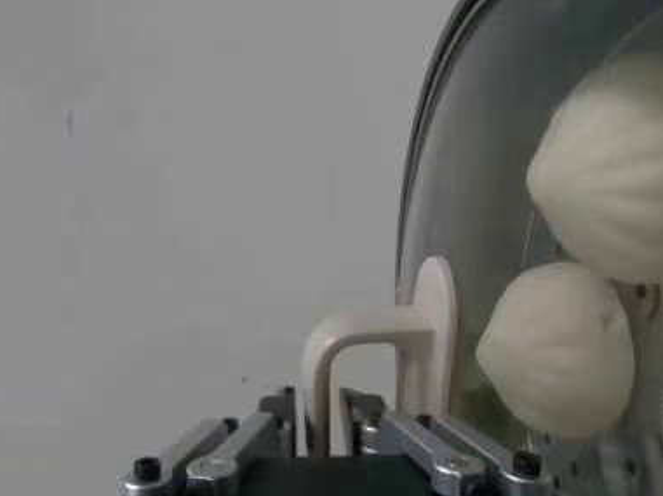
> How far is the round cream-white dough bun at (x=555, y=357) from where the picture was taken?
~230 mm.
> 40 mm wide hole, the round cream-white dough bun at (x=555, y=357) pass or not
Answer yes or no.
No.
